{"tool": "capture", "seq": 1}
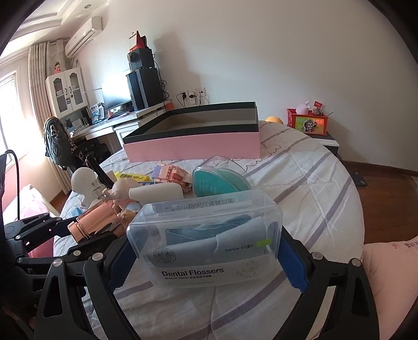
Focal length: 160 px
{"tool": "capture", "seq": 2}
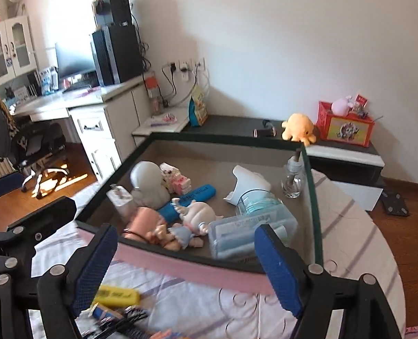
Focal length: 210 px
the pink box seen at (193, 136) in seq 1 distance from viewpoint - 26.8 cm
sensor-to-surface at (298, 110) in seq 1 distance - 106.2 cm
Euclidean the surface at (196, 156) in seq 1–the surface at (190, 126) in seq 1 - 22.4 cm
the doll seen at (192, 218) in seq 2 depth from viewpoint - 24.2 cm
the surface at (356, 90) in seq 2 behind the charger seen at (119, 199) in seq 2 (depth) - 78.0 cm
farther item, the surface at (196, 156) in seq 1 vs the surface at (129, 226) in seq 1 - the surface at (196, 156) in seq 1
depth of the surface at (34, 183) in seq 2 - 155.1 cm
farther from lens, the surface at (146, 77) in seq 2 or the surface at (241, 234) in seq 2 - the surface at (146, 77) in seq 2
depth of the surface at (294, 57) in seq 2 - 106.3 cm
